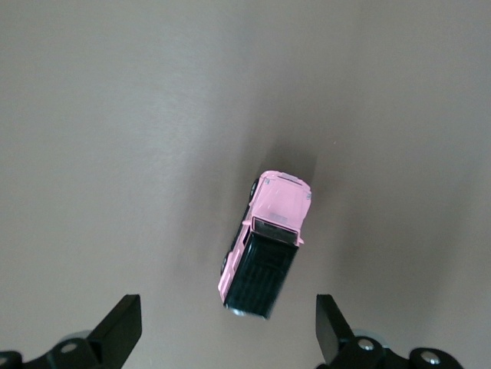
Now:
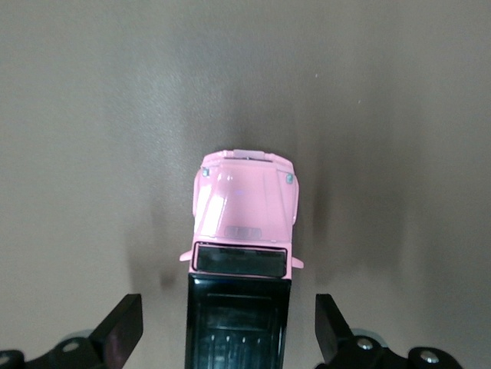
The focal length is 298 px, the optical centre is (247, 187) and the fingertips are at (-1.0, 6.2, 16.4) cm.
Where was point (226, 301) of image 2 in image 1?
[264, 249]
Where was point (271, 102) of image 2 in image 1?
[305, 150]
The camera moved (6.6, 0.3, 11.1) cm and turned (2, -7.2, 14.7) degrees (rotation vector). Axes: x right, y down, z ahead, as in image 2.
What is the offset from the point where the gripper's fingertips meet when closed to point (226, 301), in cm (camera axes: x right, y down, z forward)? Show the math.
Match in image 1: (264, 249)
Lens distortion: small
Corrected for the turn = (264, 249) rotated by (-2, 7.2, -14.7) degrees = (319, 250)
Disparity in x = 319 - 226 = 93 px
Pixels from centre = 319 - 247 = 72 px
Depth = (focal length * move right - pixels from centre * move ahead) / disparity = (298 * 6.6 - 72 * 11.1) / 93 = (1966.8 - 799.2) / 93 = 1167.6 / 93 = 12.6 cm
Right of the camera = (x - centre x) * depth / focal length = (226 - 247) * 12.6 / 298 = -0.9 cm
Down from the camera = (y - centre y) * depth / focal length = (301 - 187) * 12.6 / 298 = 4.8 cm
Offset = (right, down, depth) - fingertips = (-0.9, 4.8, 12.6) - (-1.0, 6.2, 16.4) = (0.1, -1.4, -3.8) cm
If I closed now, would that point be between the fingertips? maybe
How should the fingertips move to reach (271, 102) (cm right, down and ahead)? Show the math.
Match in image 1: (305, 150)
Lens distortion: small
Corrected for the turn = (305, 150) rotated by (-2, 7.2, -14.7) degrees = (334, 141)
Disparity in x = 334 - 271 = 63 px
Pixels from centre = 334 - 247 = 87 px
Depth = (focal length * move right - pixels from centre * move ahead) / disparity = (298 * 6.6 - 87 * 11.1) / 63 = (1966.8 - 965.7) / 63 = 1001.1 / 63 = 15.9 cm
Right of the camera = (x - centre x) * depth / focal length = (271 - 247) * 15.9 / 298 = 1.3 cm
Down from the camera = (y - centre y) * depth / focal length = (102 - 187) * 15.9 / 298 = -4.5 cm
Offset = (right, down, depth) - fingertips = (1.3, -4.5, 15.9) - (-1.0, 6.2, 16.4) = (2.3, -10.7, -0.5) cm
If I closed now, would that point be between the fingertips? no
